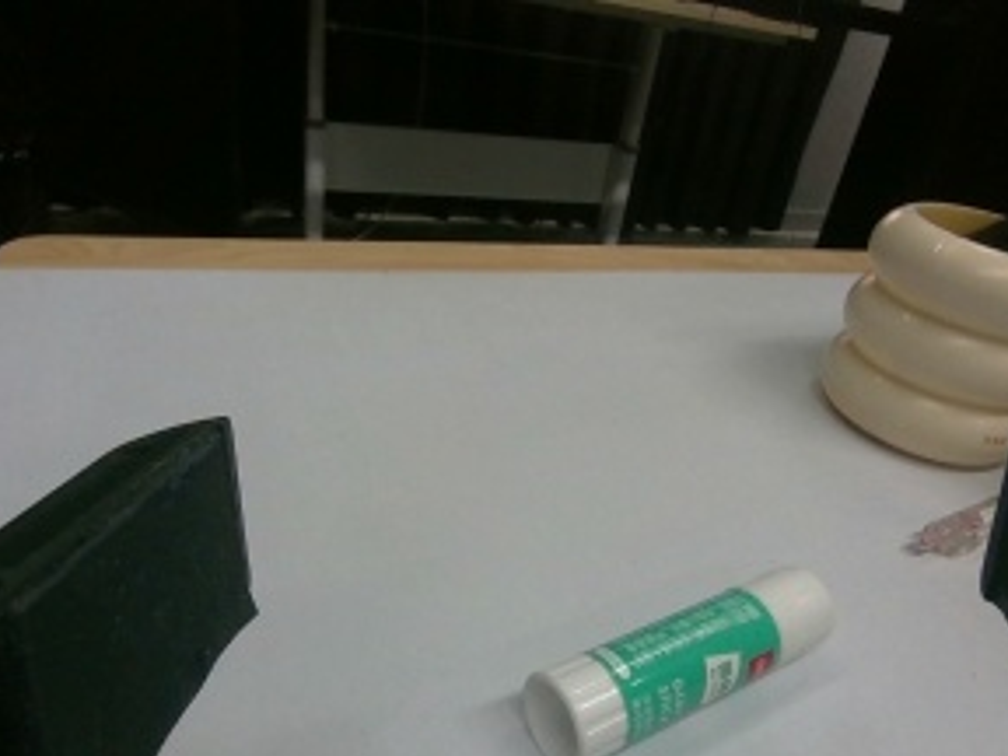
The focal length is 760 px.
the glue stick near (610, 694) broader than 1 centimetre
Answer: Yes.
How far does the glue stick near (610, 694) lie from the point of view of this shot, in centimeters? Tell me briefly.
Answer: The camera sees the glue stick near (610, 694) at a depth of 18.1 centimetres.
